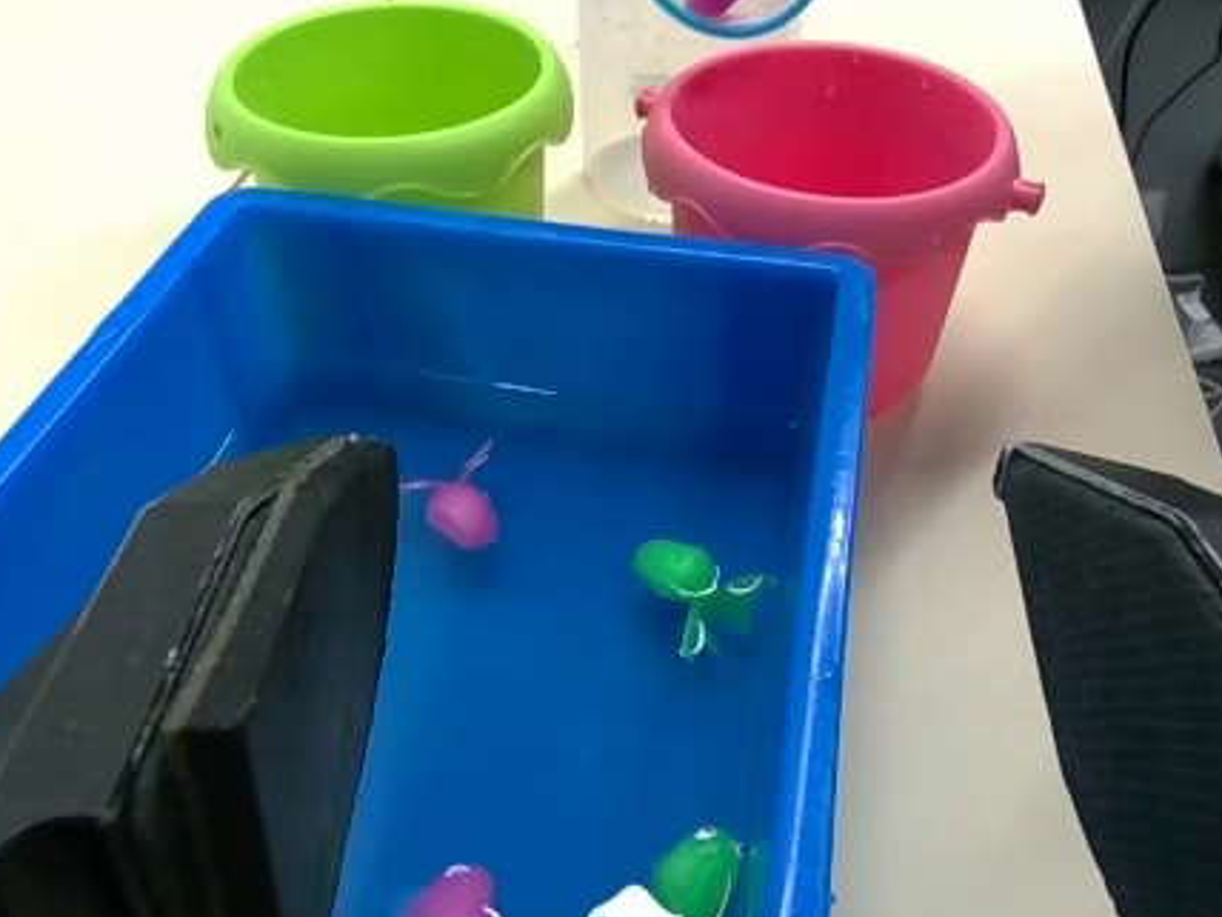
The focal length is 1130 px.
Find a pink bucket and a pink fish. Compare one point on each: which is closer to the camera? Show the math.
Pink bucket: pixel (860, 152), depth ≈ 38.6 cm
Pink fish: pixel (461, 509), depth ≈ 31.3 cm
Depths: 31.3 < 38.6
Closer: pink fish
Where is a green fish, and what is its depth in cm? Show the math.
Position in the image: (669, 567)
Edge pixels: (687, 543), (733, 629)
Span in the image = sqrt((733 - 687)^2 + (629 - 543)^2) = 98 px
Real span ≈ 2.6 cm
Distance = focal length * real span / span in the image = 1130 * 2.6 / 98 = 30.0 cm
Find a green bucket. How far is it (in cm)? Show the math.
Position in the image: (435, 104)
Edge pixels: (217, 76), (568, 121)
Span in the image = sqrt((568 - 217)^2 + (121 - 76)^2) = 354 px
Real span ≈ 11.6 cm
Distance = focal length * real span / span in the image = 1130 * 11.6 / 354 = 37.0 cm
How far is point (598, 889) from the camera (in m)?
0.24
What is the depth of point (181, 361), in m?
0.32
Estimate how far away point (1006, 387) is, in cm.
40.0
